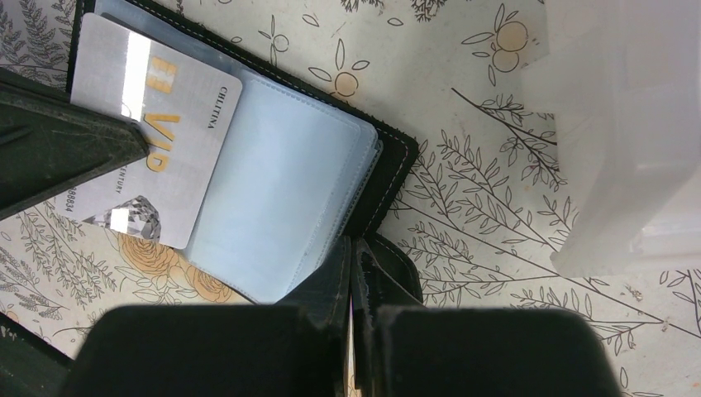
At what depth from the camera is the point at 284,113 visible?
13.8cm

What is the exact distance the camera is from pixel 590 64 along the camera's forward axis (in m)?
0.117

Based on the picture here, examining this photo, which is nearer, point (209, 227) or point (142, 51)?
point (142, 51)

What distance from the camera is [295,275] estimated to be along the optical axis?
0.508 ft

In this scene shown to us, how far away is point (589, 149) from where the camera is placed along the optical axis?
0.123 m

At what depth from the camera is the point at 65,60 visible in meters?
0.171

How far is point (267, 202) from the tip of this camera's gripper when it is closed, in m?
0.040

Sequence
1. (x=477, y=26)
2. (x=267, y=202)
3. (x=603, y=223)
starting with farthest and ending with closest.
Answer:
1. (x=267, y=202)
2. (x=477, y=26)
3. (x=603, y=223)

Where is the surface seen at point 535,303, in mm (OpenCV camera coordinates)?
(73, 41, 142)

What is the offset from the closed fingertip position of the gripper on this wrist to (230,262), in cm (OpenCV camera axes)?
(-5.6, 0.9, 1.5)

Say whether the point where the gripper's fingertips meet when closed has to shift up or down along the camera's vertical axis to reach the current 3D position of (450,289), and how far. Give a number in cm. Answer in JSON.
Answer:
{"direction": "down", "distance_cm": 1.8}

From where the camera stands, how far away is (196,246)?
167 millimetres

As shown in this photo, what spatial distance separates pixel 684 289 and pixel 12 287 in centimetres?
35.3

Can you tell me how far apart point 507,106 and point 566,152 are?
0.087 ft

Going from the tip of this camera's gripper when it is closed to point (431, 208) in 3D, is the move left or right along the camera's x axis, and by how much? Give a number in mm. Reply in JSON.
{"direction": "right", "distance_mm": 32}

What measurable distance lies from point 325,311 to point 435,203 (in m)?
0.081

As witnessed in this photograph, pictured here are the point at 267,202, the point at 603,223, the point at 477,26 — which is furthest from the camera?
the point at 267,202

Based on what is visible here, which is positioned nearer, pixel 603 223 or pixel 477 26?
pixel 603 223

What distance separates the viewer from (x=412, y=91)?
0.439 ft

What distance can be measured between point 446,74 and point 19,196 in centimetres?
16.3

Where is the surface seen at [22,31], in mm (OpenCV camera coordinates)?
(-162, -83, 173)

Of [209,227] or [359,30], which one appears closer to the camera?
[359,30]

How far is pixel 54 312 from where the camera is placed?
0.729 ft

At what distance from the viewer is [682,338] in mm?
131

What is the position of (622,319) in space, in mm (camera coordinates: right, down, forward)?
(103, 45, 135)

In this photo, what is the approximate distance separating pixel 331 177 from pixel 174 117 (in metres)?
0.067
